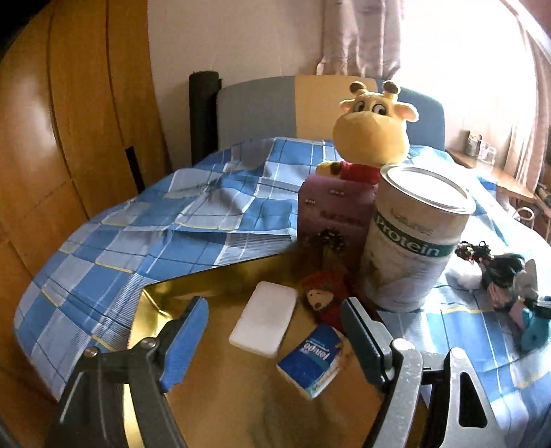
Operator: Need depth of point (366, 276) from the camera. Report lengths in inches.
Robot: Its depth is about 10.8in.
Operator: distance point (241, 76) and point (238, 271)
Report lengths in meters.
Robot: Roughly 1.161m.
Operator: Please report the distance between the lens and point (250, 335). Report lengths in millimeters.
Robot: About 221mm.
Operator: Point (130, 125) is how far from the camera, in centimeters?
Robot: It's 91.4cm away.
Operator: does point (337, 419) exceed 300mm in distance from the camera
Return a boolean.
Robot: false
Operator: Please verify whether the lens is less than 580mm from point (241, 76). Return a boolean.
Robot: false
